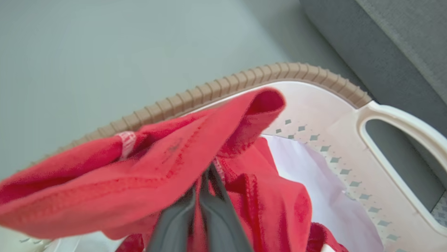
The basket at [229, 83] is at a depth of 6 inches.
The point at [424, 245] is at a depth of 7 inches.
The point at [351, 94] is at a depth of 7 inches.
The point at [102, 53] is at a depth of 12 inches.
